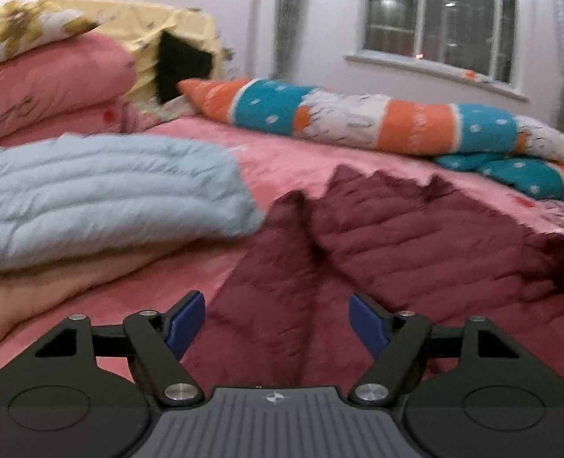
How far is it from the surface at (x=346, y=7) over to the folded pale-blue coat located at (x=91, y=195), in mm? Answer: roughly 2462 millimeters
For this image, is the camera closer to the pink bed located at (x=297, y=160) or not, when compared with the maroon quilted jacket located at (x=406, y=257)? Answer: no
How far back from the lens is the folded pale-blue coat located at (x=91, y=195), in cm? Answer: That's 30.0 centimeters.
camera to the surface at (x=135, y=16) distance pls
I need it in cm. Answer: Its depth is about 108.3 centimeters.
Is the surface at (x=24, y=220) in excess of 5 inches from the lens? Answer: yes
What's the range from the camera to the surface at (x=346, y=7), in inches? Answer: It's 78.6 inches away.
